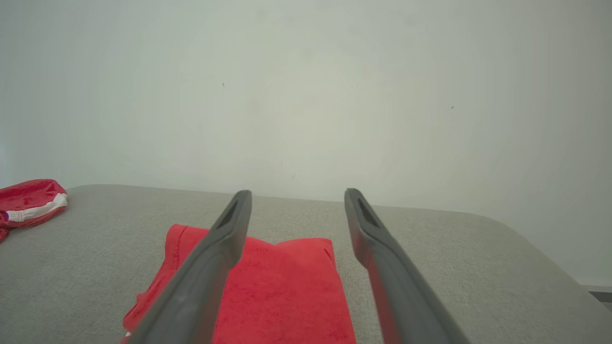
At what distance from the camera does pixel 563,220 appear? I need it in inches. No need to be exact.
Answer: 23 in
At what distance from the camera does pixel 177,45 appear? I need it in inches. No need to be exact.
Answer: 24 in
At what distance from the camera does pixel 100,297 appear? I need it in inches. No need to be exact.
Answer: 10 in
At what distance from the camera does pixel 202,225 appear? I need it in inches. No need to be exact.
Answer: 15 in
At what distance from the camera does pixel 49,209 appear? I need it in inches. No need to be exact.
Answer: 16 in
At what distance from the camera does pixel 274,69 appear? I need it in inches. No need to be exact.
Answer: 23 in
